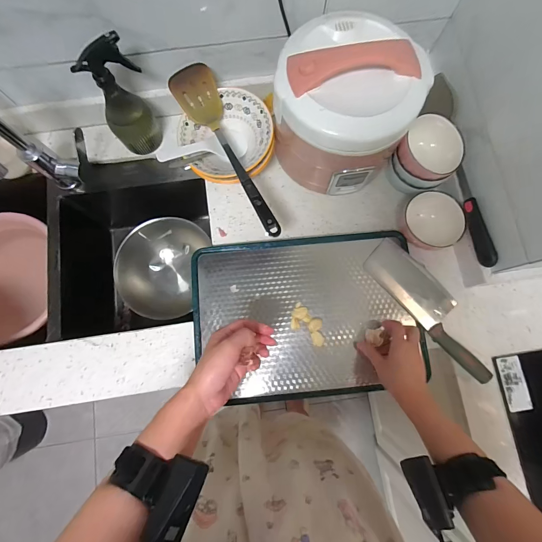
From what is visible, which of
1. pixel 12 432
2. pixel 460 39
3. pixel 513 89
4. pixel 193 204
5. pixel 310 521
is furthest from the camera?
pixel 12 432

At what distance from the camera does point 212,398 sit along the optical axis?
0.355 meters

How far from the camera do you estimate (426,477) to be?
0.357 metres

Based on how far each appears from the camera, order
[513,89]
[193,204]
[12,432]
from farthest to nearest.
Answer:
[12,432]
[193,204]
[513,89]

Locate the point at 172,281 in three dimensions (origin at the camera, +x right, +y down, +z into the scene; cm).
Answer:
(-25.8, 2.9, 79.1)

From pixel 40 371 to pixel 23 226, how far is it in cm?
47.3

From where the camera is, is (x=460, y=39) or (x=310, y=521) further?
(x=460, y=39)

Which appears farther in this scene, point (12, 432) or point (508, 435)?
point (12, 432)

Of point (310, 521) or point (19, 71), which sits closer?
point (310, 521)

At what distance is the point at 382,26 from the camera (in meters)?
0.460

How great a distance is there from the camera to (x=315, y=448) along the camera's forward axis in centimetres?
54.4

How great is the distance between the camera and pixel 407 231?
22.61 inches

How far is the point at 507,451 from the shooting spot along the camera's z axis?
54.3 cm

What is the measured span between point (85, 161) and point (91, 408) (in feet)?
3.664

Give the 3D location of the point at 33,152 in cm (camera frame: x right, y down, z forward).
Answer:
(-43.2, -21.6, 55.0)

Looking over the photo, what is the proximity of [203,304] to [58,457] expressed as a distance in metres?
1.251

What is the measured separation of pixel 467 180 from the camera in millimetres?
563

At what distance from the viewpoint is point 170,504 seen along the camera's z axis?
273 mm

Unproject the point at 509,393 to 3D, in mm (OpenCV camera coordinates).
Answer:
(443, 226, 558)

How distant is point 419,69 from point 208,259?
18.14 inches

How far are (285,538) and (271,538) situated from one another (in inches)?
0.60

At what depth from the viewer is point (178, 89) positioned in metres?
0.555

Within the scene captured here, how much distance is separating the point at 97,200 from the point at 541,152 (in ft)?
2.953
